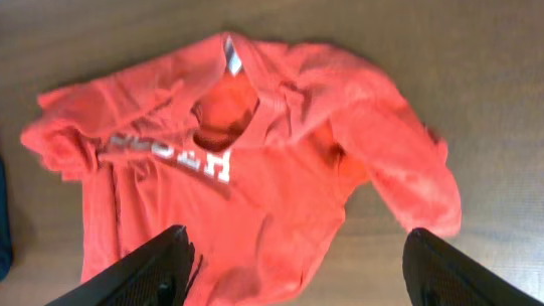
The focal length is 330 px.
### Holding the fabric located at 231,153 in place, does the gripper have to shift left to align with it horizontally? True or false?
true

### quick one: does the small white tag located at 233,59 have to move left or right to line up with the gripper?
right

### Direction in the image for moving the fabric located at 231,153 to the small white tag located at 233,59? Answer up or down.
up

### If the gripper moves 0.2m forward, will its fingertips overshoot the fabric located at 231,153? True or false?
false

